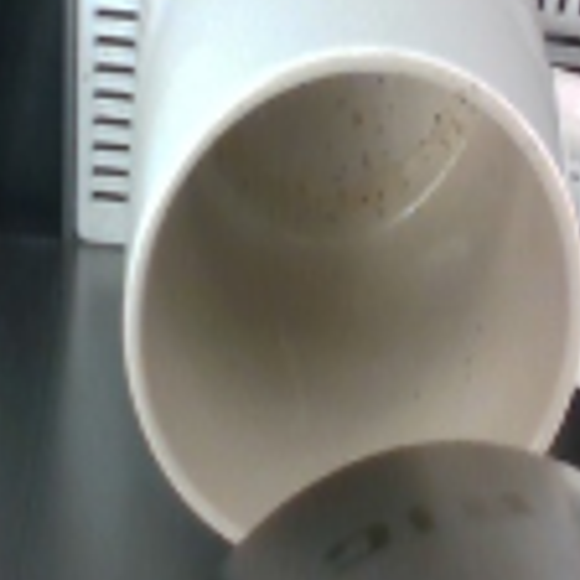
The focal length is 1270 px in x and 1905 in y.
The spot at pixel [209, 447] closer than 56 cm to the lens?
yep
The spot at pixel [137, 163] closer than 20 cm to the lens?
nope
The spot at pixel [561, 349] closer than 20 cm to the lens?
nope
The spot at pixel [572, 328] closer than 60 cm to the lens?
yep
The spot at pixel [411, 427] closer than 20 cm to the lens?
nope
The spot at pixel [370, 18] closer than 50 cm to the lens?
yep
